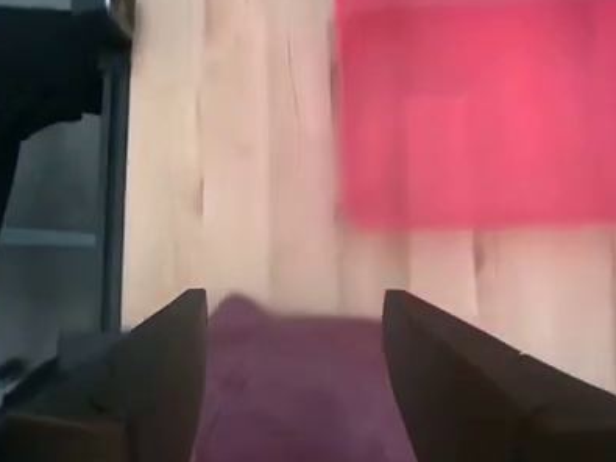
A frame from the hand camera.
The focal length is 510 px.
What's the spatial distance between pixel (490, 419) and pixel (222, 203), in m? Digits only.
0.299

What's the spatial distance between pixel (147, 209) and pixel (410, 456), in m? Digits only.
0.233

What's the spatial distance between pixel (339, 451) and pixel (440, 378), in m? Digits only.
0.247

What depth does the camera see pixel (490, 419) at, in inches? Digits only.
2.8

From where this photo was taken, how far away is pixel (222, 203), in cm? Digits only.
35.4

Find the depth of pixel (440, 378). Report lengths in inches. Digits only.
3.3

